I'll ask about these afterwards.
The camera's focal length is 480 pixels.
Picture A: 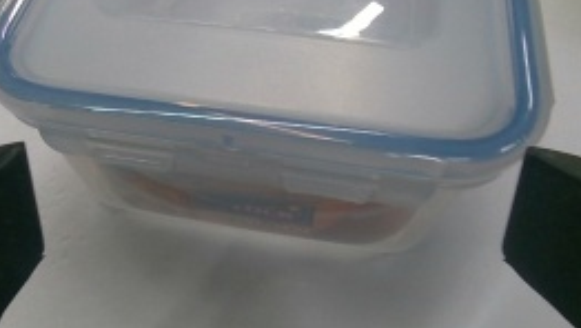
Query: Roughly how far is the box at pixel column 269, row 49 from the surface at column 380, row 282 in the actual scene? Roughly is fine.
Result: ~8 cm
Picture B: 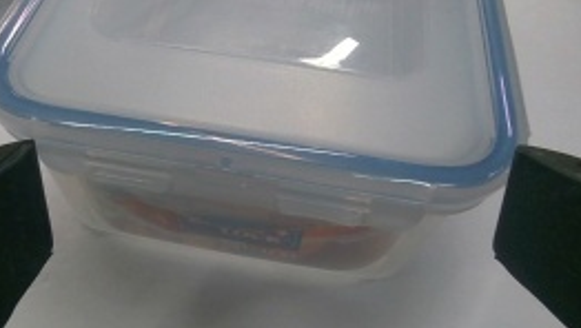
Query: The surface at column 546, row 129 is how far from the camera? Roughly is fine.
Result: ~20 cm
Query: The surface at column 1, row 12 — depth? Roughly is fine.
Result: ~21 cm
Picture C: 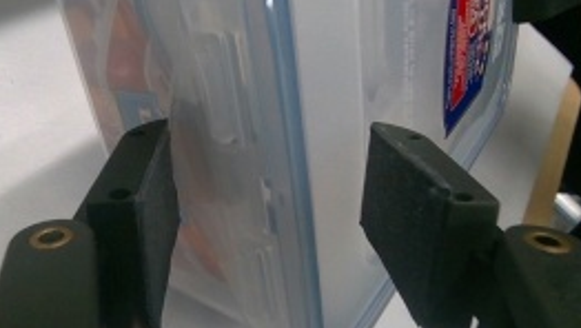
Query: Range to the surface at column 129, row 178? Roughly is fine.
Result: ~8 cm
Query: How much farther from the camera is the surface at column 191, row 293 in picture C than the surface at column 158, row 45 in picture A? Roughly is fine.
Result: 4 cm
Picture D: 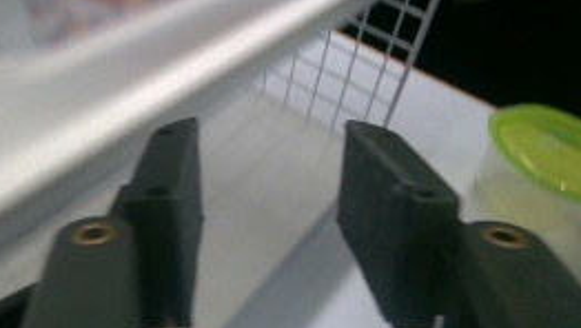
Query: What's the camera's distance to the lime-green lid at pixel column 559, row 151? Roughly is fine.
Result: ~38 cm
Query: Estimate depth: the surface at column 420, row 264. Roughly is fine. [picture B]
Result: ~16 cm
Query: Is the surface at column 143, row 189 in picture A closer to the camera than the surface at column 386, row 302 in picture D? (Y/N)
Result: N
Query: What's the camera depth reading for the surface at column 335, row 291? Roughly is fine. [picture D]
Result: ~34 cm
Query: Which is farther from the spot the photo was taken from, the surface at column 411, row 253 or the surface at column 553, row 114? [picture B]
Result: the surface at column 553, row 114
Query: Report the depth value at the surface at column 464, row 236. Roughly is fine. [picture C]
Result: ~8 cm
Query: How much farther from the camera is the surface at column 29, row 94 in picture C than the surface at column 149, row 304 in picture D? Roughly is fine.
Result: 8 cm
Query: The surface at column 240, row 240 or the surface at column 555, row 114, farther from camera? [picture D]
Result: the surface at column 555, row 114
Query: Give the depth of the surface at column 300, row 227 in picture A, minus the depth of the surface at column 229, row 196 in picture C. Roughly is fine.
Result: 4 cm
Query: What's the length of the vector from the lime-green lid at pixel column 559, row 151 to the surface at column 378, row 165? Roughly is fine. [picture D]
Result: ~34 cm
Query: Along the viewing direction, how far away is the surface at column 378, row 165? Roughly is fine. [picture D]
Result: ~10 cm
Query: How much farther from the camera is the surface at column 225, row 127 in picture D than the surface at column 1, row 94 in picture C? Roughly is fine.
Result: 26 cm
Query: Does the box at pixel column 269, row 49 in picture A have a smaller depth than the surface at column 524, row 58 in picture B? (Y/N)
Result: Y
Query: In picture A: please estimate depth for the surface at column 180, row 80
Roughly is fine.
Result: ~11 cm
